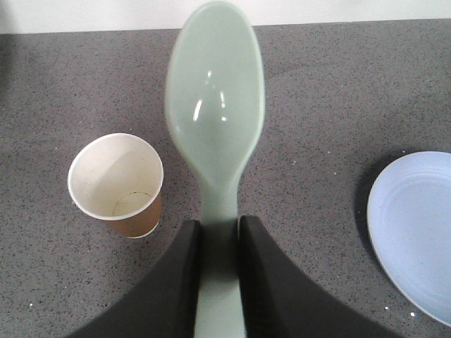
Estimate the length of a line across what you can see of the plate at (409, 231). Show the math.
Actual size ≈ 18.5 cm
Opposite edges: (409, 155), (409, 298)
Apparent size = 298 − 155 = 143 px
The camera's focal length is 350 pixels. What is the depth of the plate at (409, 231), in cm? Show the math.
Distance from the camera = focal length × actual size ÷ apparent size = 350 × 18.5 ÷ 143 = 45.3 cm
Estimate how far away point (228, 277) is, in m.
0.11
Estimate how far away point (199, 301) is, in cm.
10.8
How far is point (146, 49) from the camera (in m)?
0.58
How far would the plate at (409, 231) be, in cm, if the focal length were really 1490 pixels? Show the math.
Distance from the camera = focal length × actual size ÷ apparent size = 1490 × 18.5 ÷ 143 = 192.8 cm
